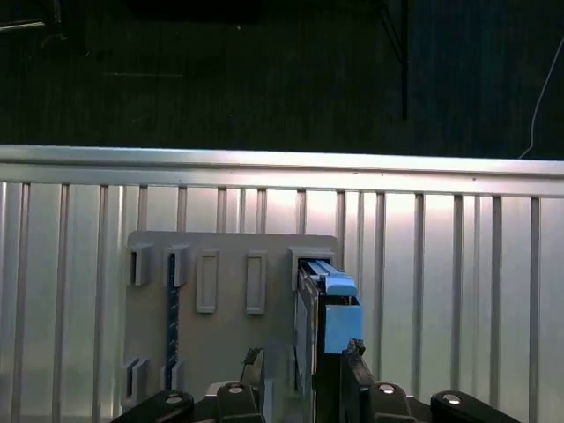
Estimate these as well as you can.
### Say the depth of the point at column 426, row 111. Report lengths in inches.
about 46.0 inches

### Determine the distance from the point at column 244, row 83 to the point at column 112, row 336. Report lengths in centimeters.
about 99.4 centimeters

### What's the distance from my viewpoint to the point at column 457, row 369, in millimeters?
about 347 millimeters

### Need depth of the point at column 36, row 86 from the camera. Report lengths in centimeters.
about 115.5 centimeters

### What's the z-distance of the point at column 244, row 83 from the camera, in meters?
about 1.161 meters

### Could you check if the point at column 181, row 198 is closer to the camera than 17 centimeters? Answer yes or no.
no

